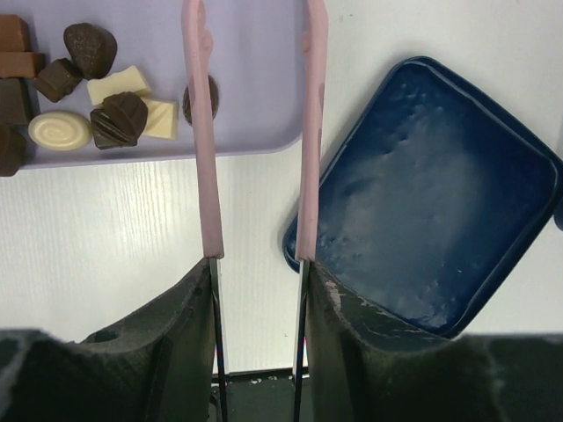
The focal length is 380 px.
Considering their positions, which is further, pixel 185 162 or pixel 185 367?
pixel 185 162

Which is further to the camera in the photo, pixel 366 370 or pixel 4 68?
pixel 4 68

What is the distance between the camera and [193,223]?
28.8 cm

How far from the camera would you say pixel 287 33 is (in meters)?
0.262

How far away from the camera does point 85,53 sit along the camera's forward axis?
0.754ft

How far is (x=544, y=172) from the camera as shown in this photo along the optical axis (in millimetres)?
324

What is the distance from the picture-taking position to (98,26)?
0.235 metres

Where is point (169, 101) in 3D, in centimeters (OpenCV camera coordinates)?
(-7.6, -7.4, 25.4)

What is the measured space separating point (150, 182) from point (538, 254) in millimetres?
339

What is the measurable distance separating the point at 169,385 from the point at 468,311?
0.343 meters

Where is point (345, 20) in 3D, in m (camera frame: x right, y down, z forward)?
(0.045, -0.134, 0.270)

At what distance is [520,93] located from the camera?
1.002ft

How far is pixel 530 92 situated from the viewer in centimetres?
30.7

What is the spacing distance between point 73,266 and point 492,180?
34.0 centimetres

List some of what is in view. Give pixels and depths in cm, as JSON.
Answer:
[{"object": "lilac tray", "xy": [257, 80], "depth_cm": 26.7}]

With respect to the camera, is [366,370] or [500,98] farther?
[500,98]

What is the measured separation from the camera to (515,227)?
0.333m

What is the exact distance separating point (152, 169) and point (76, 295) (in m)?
0.117
